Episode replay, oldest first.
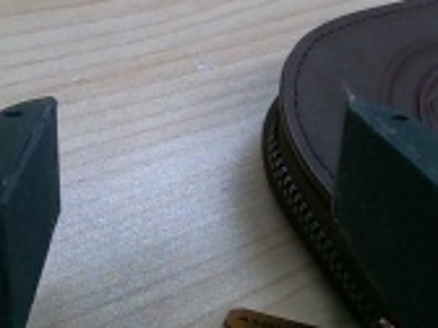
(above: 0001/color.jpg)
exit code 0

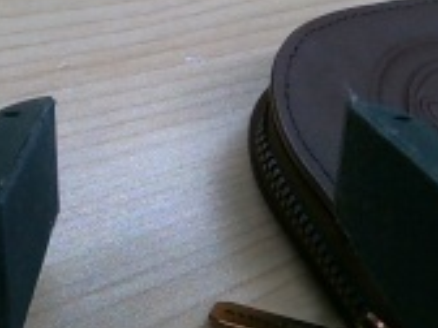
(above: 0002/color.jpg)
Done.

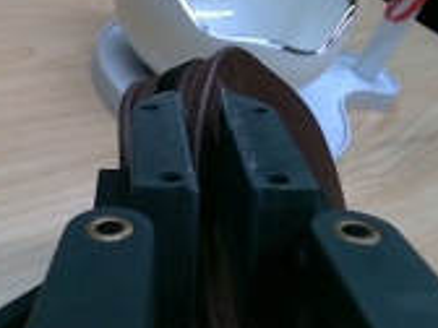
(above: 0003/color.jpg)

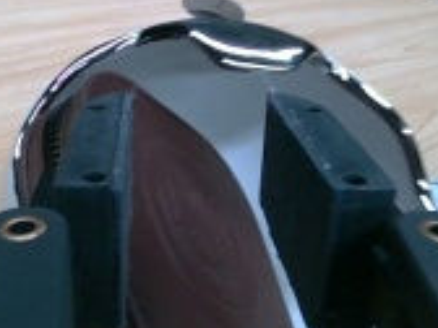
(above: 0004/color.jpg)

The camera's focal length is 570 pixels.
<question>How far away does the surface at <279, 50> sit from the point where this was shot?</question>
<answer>18.1 centimeters</answer>
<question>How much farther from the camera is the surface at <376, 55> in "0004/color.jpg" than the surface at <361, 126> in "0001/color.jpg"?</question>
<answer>35.0 centimeters</answer>
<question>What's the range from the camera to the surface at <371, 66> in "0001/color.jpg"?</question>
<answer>14.6 centimeters</answer>
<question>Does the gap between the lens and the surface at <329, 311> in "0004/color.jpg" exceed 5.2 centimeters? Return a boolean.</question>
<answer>True</answer>
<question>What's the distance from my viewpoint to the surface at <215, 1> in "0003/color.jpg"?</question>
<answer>36.1 centimeters</answer>
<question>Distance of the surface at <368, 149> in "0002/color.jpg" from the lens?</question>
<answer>9.1 centimeters</answer>
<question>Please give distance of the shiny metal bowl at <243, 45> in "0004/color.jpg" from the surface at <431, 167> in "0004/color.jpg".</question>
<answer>22.5 centimeters</answer>
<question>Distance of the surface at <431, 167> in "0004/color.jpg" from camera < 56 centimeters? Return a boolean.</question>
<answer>True</answer>
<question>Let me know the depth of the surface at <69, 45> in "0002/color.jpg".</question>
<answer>15.2 centimeters</answer>
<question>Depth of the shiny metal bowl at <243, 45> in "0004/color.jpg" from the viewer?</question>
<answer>17.5 centimeters</answer>
